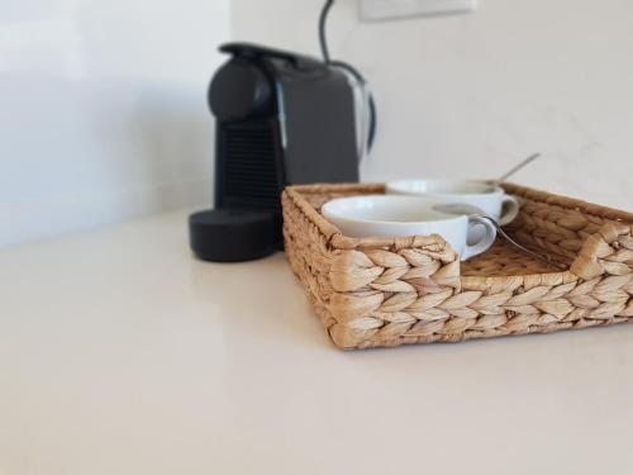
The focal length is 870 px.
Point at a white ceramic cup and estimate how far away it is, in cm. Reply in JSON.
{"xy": [407, 221], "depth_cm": 65.3}
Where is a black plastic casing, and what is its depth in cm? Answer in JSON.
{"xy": [279, 129], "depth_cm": 77.4}
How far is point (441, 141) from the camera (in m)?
0.910
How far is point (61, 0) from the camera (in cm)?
83.4
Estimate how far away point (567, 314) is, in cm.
57.1
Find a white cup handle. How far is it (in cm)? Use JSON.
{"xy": [484, 238], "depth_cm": 62.0}
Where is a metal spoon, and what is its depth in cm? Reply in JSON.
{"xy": [515, 169], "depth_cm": 80.6}
